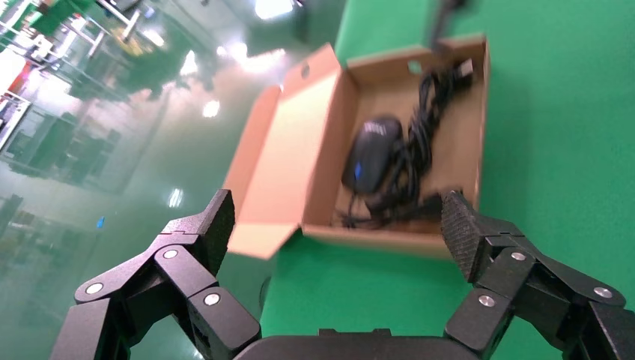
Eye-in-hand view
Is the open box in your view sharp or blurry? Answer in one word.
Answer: Blurry
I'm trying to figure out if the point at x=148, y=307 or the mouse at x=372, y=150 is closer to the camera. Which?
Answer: point at x=148, y=307
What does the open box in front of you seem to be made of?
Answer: The box seems to be made of brown cardboard.
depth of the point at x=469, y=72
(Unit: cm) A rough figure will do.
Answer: 38
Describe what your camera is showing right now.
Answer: A black two-fingered gripper is held over a green surface where an open cardboard box contains a black computer mouse and coiled black cable, with a shiny green floor off to the left.
